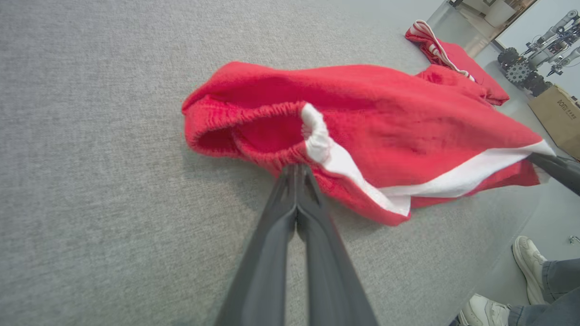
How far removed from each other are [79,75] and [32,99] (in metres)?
0.026

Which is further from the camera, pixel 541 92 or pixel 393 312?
pixel 541 92

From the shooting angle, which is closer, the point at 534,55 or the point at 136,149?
the point at 136,149

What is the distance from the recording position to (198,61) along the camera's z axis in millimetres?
168

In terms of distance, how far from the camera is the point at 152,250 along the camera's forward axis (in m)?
0.105

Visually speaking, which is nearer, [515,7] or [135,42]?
[135,42]

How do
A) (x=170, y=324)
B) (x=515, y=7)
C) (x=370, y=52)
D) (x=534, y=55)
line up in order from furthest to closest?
(x=515, y=7) > (x=534, y=55) > (x=370, y=52) > (x=170, y=324)

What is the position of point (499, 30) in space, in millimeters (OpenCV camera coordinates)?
(2630, -1667, 2776)

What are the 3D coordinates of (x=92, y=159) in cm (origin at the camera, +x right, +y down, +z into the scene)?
(-9.5, -0.2, 11.0)

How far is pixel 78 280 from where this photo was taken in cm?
8.9

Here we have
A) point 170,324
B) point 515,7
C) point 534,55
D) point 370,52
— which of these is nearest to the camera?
point 170,324

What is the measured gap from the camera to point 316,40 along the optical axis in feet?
0.853

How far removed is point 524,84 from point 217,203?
3075 mm

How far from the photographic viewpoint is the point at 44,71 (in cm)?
11.9

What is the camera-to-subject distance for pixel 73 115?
115 millimetres

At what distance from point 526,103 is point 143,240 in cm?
291.4

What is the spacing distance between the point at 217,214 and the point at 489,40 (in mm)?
3992

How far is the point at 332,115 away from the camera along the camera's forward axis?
129 millimetres

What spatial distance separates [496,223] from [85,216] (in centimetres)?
36.3

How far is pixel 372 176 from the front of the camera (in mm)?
135

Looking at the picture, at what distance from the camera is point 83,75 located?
0.417ft

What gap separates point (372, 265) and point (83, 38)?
237 mm

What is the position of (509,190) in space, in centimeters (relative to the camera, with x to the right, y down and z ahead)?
(29.4, 3.7, 30.3)
